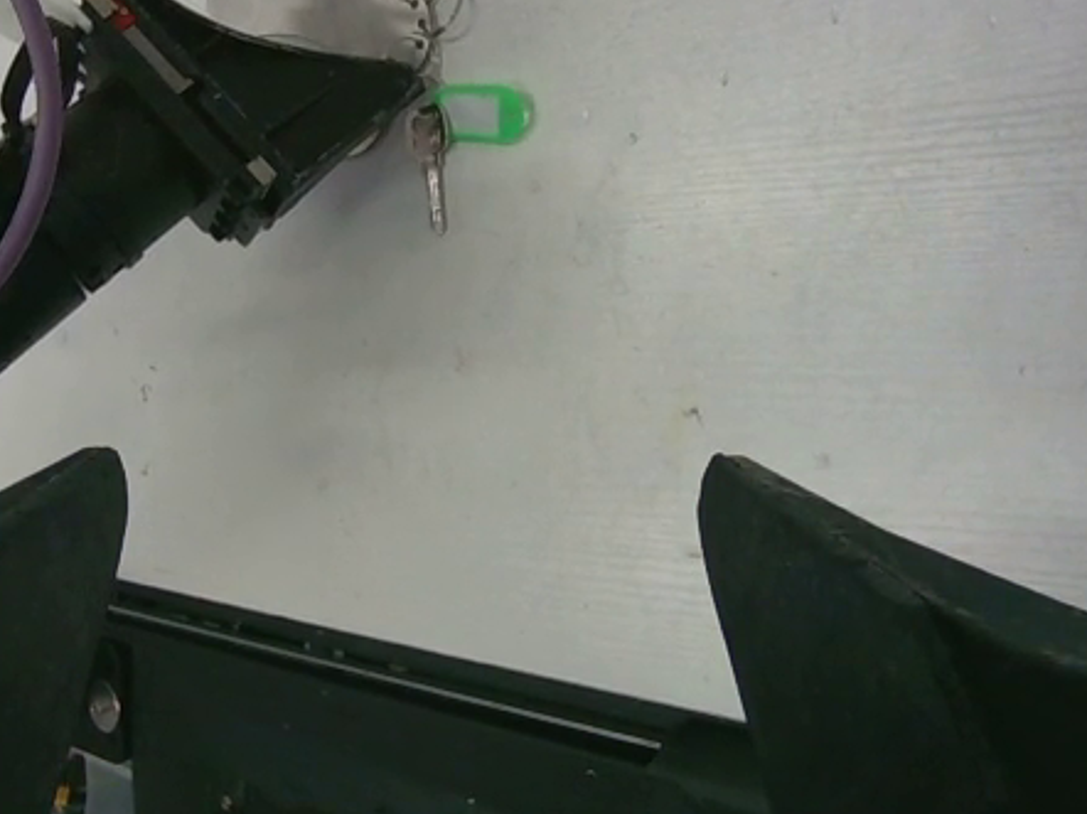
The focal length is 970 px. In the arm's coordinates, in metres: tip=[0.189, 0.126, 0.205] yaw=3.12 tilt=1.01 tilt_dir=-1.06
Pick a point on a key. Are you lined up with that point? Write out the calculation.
Key: at (426, 126)
Going straight down, the gripper lands at: (821, 382)
Gap right in the image ≈ -0.160 m
Gap up in the image ≈ 0.098 m
Image right, in the arm's axes = (cos(yaw), sin(yaw)) = (cos(3.12), sin(3.12)) = (-1.000, 0.022)
Image up, in the arm's axes = (-sin(yaw), cos(yaw)) = (-0.022, -1.000)
Move = gap right × image right + gap up × image up = -0.160 × (-1.000, 0.022) + 0.098 × (-0.022, -1.000) = (0.158, -0.102) m
Target = tip + move = (0.189, 0.126) + (0.158, -0.102) = (0.347, 0.024) m
Distance to move = √(0.158² + (-0.102)²) = 0.188 m
Lined up (within 0.02 m)? 0.188 ≥ 0.02, so no
